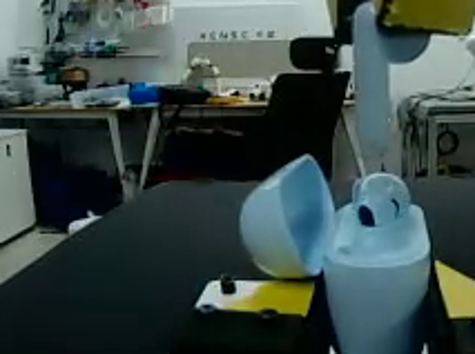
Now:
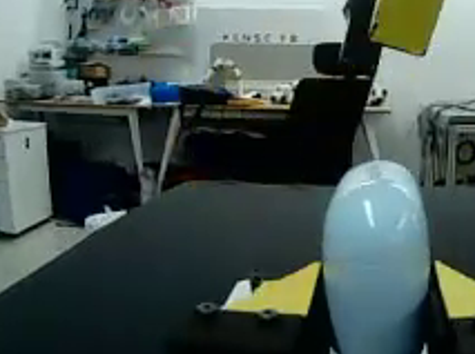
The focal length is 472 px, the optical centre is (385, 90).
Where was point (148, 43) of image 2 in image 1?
[125, 45]
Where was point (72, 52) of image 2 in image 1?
[50, 57]
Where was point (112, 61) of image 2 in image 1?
[90, 64]
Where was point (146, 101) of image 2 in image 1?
[124, 103]
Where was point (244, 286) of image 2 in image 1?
[215, 286]
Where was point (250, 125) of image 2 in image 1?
[229, 123]
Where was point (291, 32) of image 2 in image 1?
[267, 28]
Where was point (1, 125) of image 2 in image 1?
out of view
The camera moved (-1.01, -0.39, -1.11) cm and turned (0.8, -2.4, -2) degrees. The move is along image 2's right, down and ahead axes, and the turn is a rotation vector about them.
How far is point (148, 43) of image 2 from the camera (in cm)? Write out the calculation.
Same point in image 1: (125, 45)
Lens distortion: too large to triangulate
Estimated depth ≈ 302.0 cm
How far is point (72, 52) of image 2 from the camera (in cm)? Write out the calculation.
Same point in image 1: (50, 57)
Lens distortion: too large to triangulate
Estimated depth ≈ 299.0 cm
